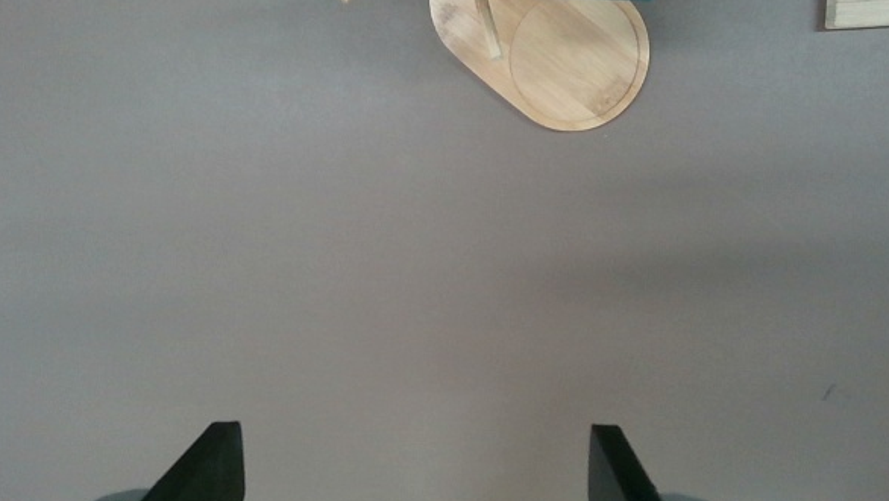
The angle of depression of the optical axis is 77°.
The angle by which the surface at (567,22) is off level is 1°.
